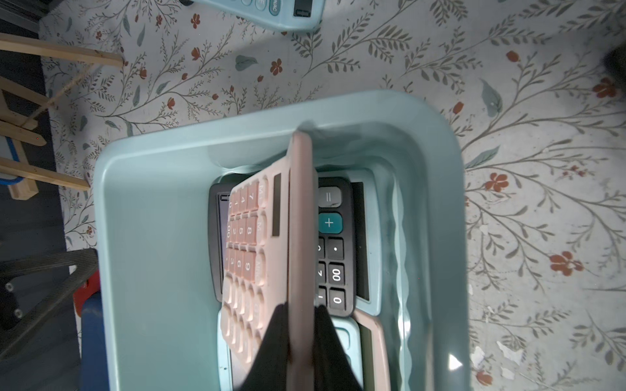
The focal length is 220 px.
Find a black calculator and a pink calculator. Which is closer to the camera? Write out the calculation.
Black calculator: pixel (335, 217), depth ≈ 19.0 cm
Pink calculator: pixel (261, 202), depth ≈ 12.1 cm
Depths: 12.1 < 19.0
Closer to the camera: pink calculator
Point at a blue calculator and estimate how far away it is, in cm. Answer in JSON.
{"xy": [281, 15], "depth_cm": 22.4}
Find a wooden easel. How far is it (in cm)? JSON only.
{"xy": [103, 57], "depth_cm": 32.6}
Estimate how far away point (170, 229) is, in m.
0.190
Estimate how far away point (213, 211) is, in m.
0.225
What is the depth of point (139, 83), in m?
0.339
